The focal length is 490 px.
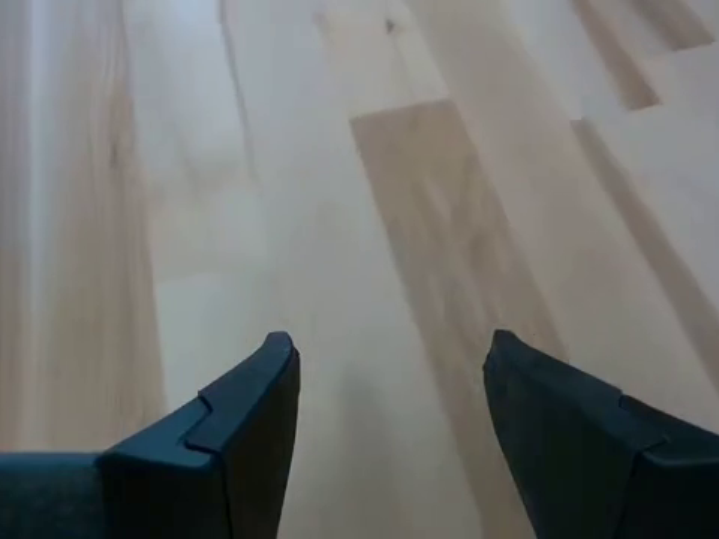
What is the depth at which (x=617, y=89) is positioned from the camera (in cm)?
21.6

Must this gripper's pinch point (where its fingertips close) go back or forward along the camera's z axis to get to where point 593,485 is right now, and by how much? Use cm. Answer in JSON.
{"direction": "back", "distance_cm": 4.2}

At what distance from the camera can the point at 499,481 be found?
0.493 ft

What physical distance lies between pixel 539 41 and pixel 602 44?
1.14 inches

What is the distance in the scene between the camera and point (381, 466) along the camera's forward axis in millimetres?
151

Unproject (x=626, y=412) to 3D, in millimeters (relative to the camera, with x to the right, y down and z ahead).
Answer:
(38, 20, 69)

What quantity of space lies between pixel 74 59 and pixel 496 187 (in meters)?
0.198

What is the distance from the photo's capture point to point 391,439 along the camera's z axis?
0.508 ft

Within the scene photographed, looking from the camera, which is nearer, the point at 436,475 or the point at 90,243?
the point at 436,475

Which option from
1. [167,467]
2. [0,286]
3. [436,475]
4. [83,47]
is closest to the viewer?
[167,467]

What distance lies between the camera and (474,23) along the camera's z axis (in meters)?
0.232

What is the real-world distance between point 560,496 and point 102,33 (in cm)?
25.9

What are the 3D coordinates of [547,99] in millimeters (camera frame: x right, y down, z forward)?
(82, -74, 213)

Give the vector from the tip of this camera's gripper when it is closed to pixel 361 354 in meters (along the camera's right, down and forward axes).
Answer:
(-0.006, 0.009, 0.056)

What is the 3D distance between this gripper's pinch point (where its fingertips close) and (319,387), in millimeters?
58

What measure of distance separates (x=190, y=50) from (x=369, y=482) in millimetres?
199

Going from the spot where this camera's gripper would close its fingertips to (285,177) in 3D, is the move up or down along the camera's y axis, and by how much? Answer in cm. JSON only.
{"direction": "up", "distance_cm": 5.7}

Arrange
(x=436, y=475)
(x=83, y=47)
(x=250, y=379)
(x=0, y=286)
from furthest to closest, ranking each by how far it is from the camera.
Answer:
1. (x=83, y=47)
2. (x=0, y=286)
3. (x=436, y=475)
4. (x=250, y=379)

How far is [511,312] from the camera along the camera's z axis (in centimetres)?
17.3

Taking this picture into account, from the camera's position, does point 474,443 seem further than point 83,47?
No

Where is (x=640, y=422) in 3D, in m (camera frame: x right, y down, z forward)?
(0.038, 0.021, 0.066)

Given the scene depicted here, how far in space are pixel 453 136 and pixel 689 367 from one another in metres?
0.121

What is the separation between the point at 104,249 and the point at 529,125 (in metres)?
0.179

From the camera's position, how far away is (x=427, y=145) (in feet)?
0.661

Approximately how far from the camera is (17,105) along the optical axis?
207 millimetres

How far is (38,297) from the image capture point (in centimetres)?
17.1

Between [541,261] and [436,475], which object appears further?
[541,261]
